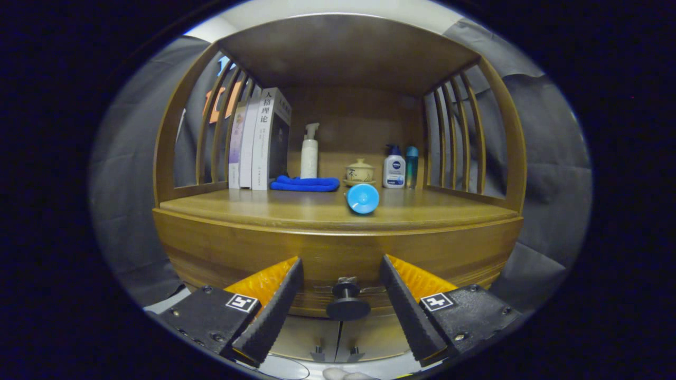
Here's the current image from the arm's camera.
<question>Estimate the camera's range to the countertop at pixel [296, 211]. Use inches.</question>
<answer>6.9 inches</answer>
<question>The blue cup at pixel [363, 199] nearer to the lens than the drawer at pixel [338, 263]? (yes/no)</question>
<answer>no</answer>
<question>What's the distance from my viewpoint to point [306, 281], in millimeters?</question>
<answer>140 millimeters</answer>
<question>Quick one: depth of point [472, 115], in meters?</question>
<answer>0.242 meters</answer>
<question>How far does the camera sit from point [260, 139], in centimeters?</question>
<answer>31.3 centimeters</answer>
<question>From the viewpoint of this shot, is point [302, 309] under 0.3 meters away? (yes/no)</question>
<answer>yes</answer>
